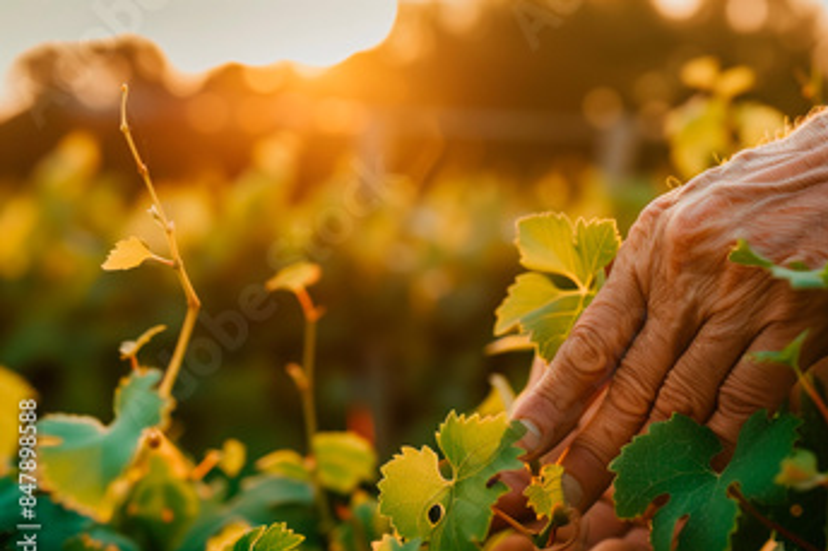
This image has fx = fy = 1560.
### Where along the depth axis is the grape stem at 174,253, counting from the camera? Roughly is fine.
It's roughly 60 cm from the lens.

